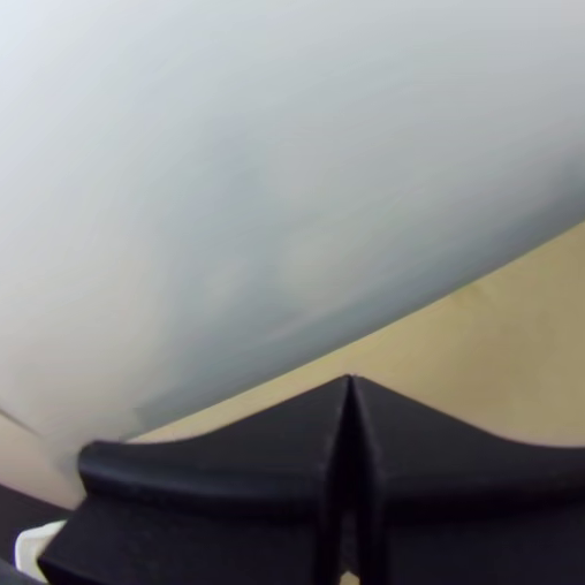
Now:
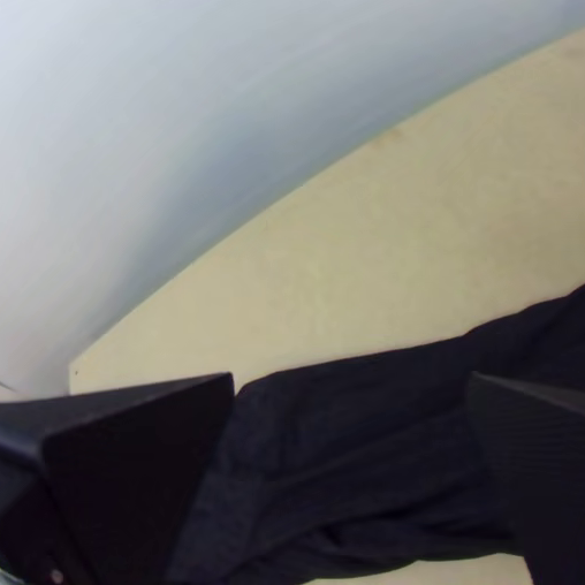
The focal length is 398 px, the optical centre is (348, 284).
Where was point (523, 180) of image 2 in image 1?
[582, 359]
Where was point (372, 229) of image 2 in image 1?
[451, 390]
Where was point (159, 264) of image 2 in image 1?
[219, 361]
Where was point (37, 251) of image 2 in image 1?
[96, 334]
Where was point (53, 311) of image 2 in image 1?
[101, 386]
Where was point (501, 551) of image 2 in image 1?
out of view
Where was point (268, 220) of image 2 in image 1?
[350, 359]
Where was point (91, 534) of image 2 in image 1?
on the gripper
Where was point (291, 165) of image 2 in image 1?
[362, 289]
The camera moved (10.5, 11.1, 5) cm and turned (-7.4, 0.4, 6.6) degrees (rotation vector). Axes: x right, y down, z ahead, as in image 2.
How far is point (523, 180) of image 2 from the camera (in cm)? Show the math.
Same point in image 1: (582, 359)
Lens distortion: too large to triangulate
Depth by eye ≈ 37.2 cm
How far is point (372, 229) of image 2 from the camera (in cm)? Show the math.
Same point in image 1: (451, 390)
Lens distortion: too large to triangulate
Depth by eye ≈ 41.4 cm
